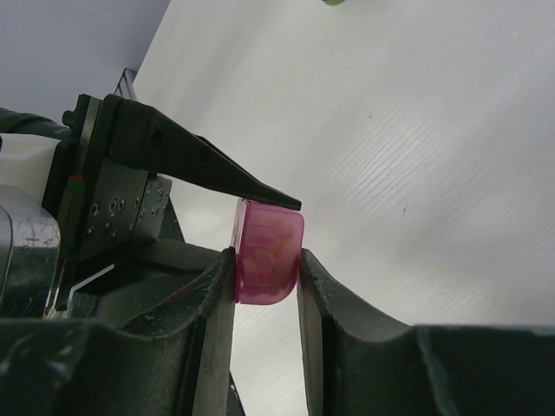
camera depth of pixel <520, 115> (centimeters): 21.6
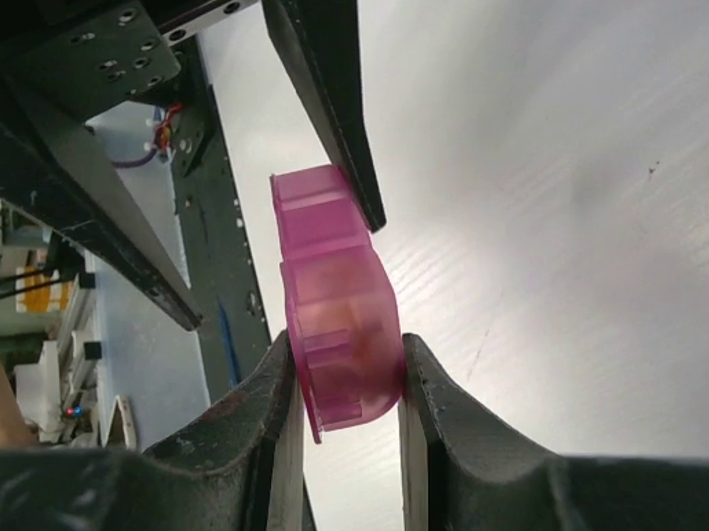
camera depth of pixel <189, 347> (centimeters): 50.1
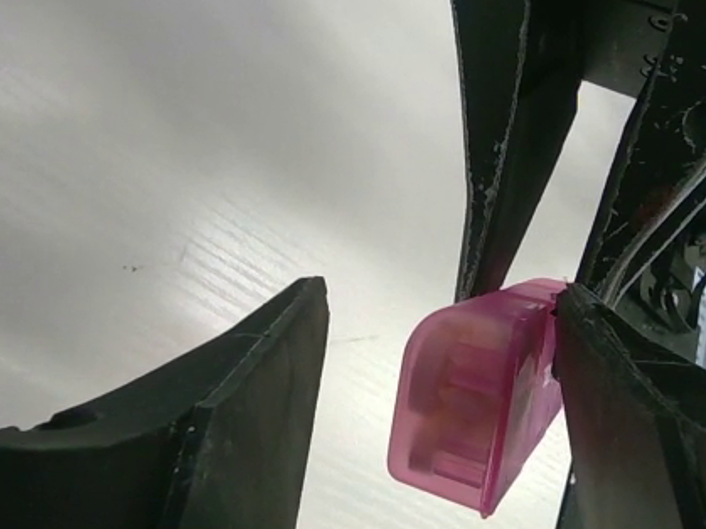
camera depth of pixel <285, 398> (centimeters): 11.7
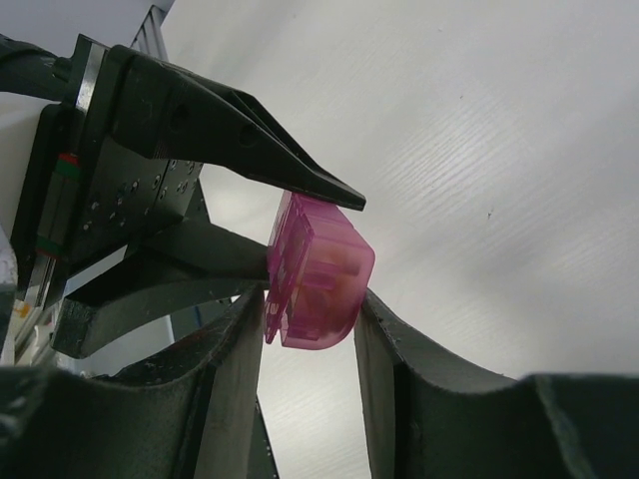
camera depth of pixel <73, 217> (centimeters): 10.5
